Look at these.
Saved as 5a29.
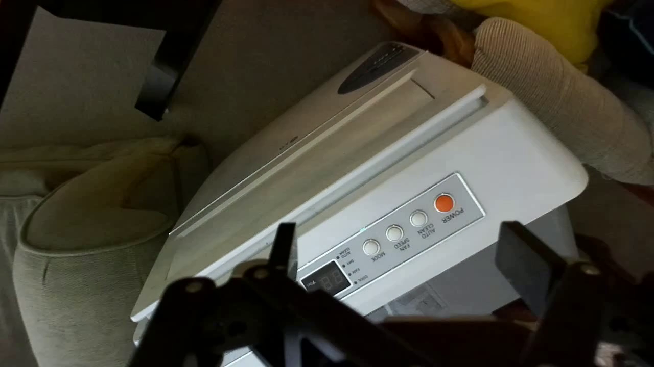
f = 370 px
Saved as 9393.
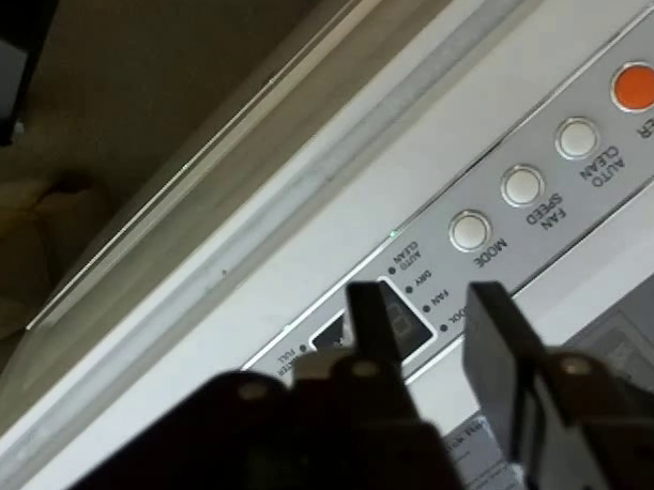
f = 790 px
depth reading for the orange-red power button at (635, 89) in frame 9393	28.2 centimeters
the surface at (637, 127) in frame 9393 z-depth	28.4 centimeters
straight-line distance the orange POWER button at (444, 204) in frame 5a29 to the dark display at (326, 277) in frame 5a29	13.0 centimeters
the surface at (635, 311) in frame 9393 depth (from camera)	33.0 centimeters
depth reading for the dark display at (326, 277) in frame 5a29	35.9 centimeters
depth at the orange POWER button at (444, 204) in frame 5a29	32.9 centimeters
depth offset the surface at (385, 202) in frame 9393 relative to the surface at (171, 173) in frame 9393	-21.9 centimeters
